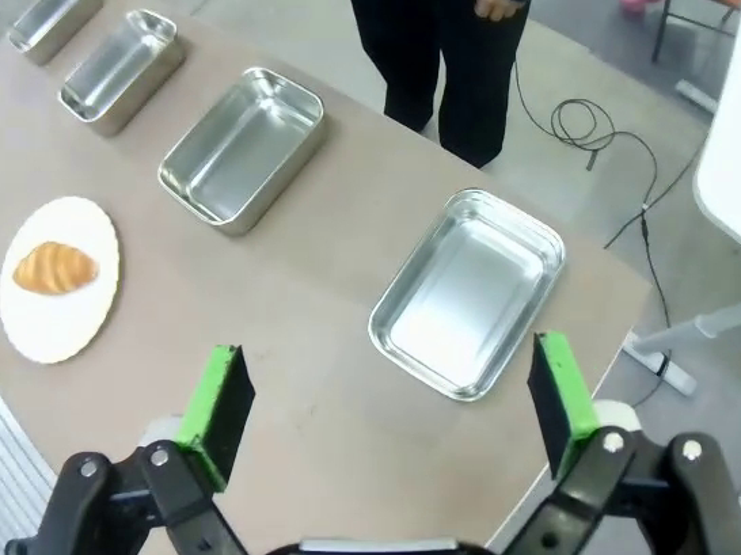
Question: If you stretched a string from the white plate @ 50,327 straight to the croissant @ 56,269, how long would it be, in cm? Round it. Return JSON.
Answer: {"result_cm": 8}

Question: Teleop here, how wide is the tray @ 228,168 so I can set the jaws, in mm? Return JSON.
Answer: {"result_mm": 188}

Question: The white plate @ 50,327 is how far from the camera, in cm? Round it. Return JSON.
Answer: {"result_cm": 52}

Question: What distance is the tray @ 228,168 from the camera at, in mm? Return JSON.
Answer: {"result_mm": 568}

